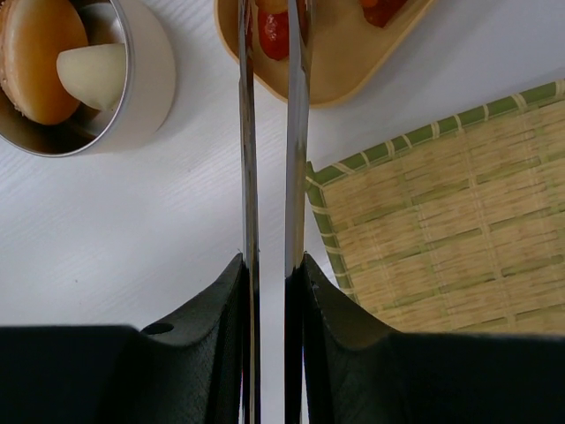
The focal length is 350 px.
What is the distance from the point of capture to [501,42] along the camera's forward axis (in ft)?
0.682

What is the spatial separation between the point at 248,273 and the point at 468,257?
0.179m

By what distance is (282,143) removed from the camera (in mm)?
244

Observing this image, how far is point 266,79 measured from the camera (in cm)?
22.3

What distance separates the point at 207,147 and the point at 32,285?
21.5cm

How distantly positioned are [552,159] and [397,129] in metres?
0.095

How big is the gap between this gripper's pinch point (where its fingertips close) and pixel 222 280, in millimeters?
39

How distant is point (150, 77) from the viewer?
0.688 feet

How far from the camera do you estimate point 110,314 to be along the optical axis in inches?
11.93

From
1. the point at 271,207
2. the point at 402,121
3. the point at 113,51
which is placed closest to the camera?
the point at 113,51

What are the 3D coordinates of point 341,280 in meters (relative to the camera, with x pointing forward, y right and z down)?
(0.249, 0.042, 0.047)

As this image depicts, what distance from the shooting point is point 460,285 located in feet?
0.792

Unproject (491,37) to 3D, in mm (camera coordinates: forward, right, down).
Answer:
(208, 127, -108)

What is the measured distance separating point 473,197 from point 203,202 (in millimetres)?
190

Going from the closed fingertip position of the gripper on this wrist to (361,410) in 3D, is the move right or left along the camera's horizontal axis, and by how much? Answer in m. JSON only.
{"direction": "right", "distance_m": 0.016}

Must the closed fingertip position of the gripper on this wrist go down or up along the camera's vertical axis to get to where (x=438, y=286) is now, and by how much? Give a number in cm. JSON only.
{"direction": "down", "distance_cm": 3.1}

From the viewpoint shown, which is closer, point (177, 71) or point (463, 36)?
point (463, 36)

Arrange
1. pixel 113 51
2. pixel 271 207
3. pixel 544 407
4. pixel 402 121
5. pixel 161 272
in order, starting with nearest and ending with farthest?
pixel 544 407, pixel 113 51, pixel 402 121, pixel 271 207, pixel 161 272

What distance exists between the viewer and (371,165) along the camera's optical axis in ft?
0.743

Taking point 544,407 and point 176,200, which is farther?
point 176,200

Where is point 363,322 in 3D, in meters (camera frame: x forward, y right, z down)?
(0.081, 0.019, 0.025)

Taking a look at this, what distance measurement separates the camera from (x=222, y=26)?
0.651ft

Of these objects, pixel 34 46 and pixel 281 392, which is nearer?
pixel 34 46

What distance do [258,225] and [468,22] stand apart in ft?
0.620

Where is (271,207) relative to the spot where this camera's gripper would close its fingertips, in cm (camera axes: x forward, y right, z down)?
(10.7, -0.4, -2.6)

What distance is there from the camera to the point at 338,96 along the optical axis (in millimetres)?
217

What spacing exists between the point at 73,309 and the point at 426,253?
30.3cm
